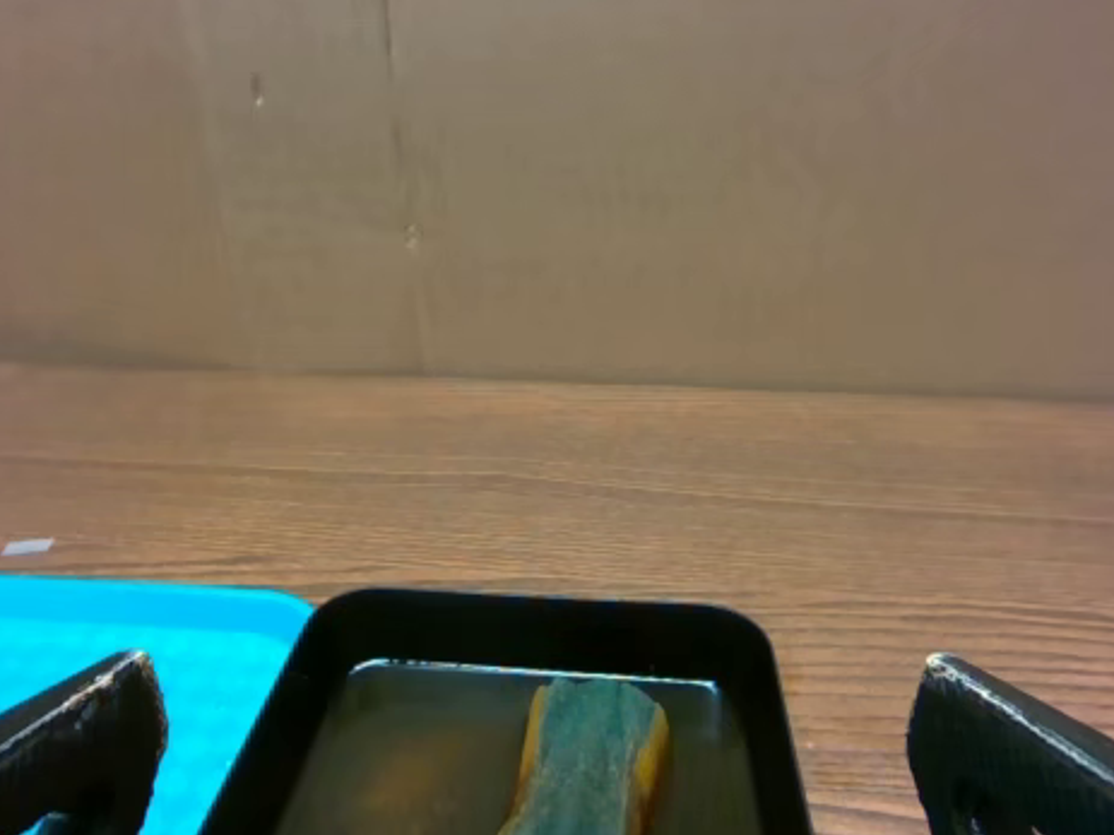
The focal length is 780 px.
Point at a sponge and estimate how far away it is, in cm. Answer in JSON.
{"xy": [595, 744], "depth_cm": 27.5}
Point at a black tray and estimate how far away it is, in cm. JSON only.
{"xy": [376, 761], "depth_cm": 30.1}
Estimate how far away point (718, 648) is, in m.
0.321
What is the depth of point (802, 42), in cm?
51.3
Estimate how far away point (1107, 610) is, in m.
0.379
